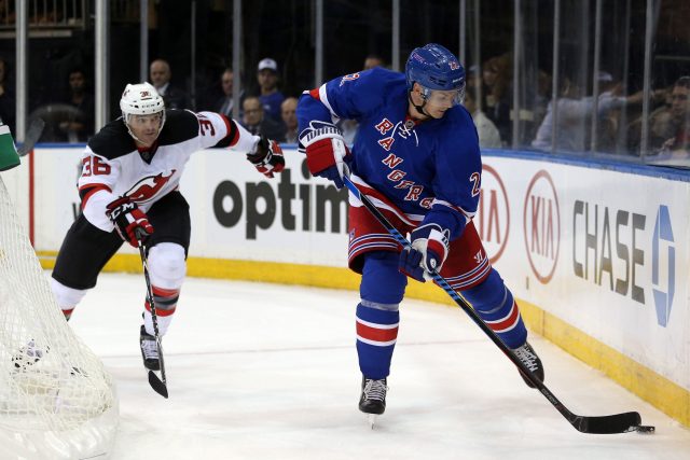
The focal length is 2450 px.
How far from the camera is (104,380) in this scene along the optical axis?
6633 mm

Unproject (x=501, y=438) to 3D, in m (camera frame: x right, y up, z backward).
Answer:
(0.44, -0.58, -6.84)

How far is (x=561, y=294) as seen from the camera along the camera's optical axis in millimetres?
9422

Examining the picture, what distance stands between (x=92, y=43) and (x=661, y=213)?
774 centimetres

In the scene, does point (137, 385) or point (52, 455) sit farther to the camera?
point (137, 385)

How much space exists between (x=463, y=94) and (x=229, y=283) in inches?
256

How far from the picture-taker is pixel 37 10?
14656 millimetres

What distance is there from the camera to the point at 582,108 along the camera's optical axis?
10.3 meters

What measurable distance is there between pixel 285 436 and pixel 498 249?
4.20 metres

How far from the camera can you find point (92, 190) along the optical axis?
776 centimetres

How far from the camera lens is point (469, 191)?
680 centimetres

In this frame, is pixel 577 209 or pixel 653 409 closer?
pixel 653 409

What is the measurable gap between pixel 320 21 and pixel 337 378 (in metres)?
5.77

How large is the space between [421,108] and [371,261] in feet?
1.77

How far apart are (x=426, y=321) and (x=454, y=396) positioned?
298 centimetres

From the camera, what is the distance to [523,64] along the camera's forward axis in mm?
12117

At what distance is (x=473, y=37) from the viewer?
515 inches

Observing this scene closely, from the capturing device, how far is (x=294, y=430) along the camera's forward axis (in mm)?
7012

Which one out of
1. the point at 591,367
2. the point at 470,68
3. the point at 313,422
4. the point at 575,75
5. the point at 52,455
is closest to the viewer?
the point at 52,455

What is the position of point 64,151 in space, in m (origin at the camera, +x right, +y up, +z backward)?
(-1.58, 0.44, -13.80)

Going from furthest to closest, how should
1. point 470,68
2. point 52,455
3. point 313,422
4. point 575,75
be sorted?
point 470,68, point 575,75, point 313,422, point 52,455

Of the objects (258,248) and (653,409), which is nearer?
(653,409)

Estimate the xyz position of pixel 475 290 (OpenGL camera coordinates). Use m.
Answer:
(0.40, -0.18, -7.45)
